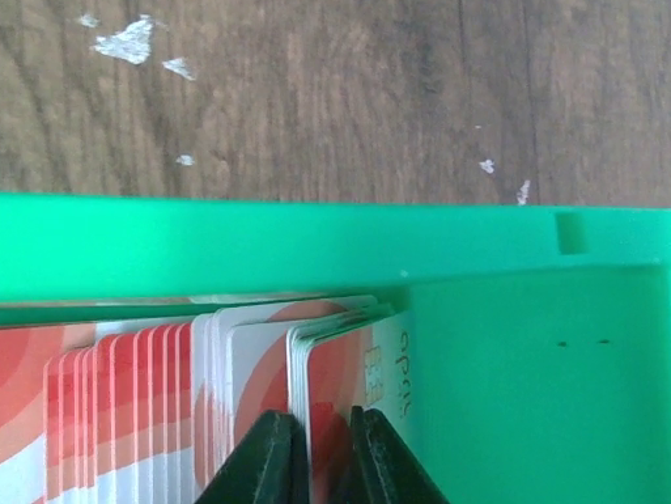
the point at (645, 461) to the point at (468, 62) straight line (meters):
0.139
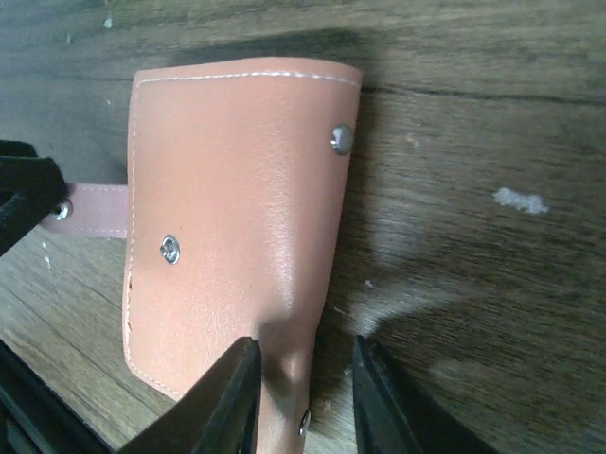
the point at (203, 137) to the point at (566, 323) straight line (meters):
0.092
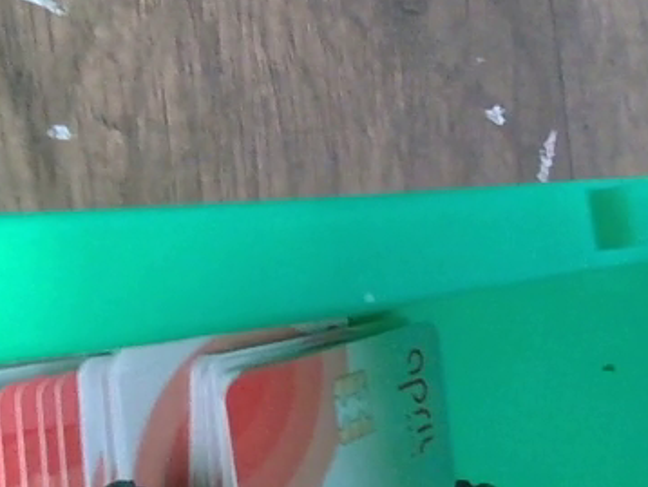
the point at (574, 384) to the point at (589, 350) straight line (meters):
0.006
